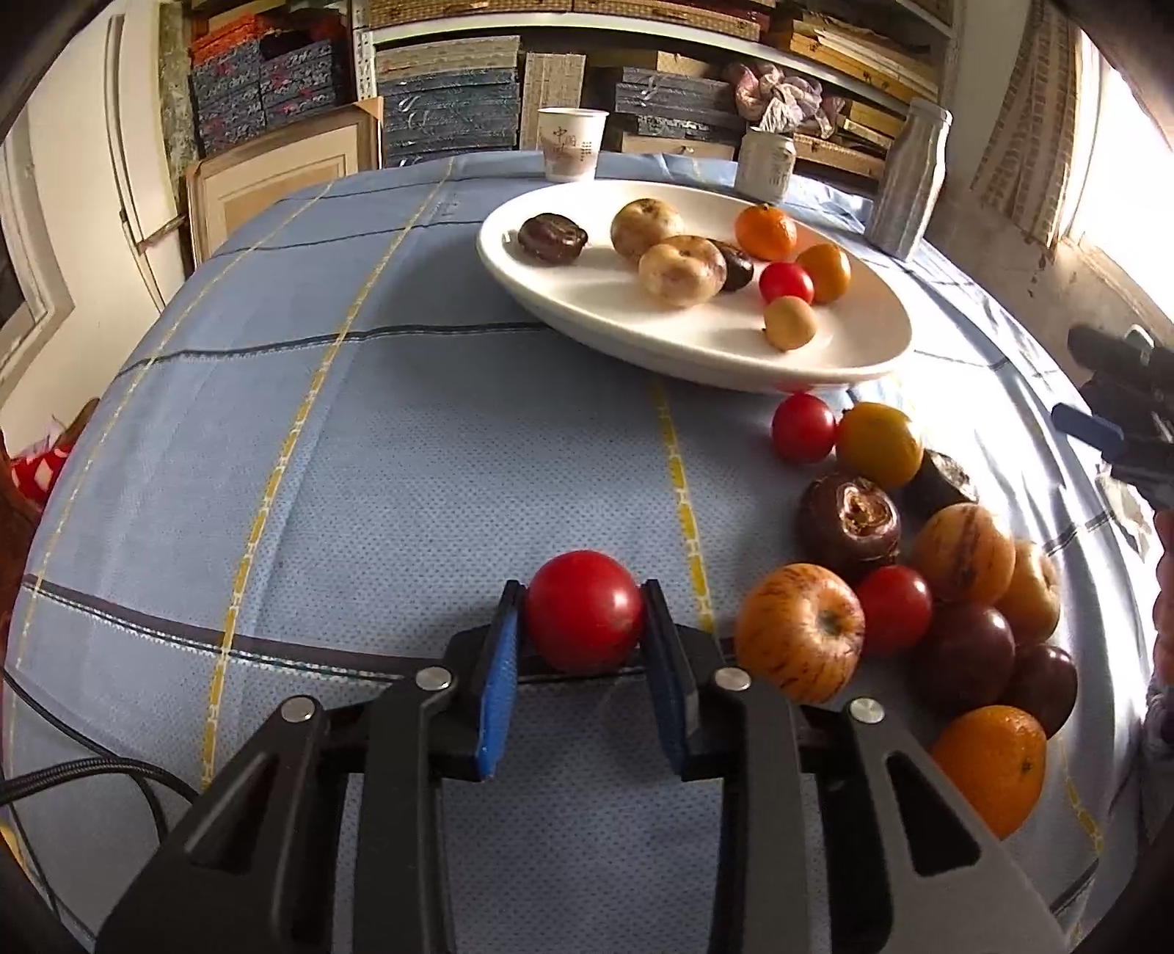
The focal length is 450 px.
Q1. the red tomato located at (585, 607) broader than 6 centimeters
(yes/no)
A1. No

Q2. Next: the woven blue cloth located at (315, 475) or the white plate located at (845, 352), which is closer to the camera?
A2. The woven blue cloth.

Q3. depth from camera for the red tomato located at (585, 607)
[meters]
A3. The camera is 0.101 meters from the red tomato located at (585, 607).

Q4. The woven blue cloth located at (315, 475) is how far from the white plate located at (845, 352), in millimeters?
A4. It comes to 262 millimeters.

